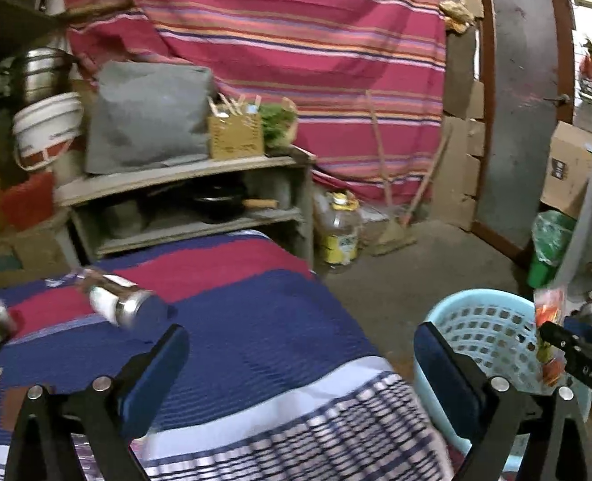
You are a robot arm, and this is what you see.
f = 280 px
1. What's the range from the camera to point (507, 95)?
About 101.5 centimeters.
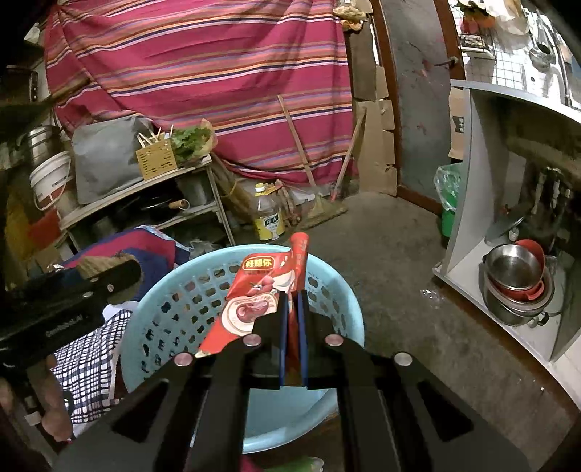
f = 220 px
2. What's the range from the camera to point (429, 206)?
About 126.4 centimeters.
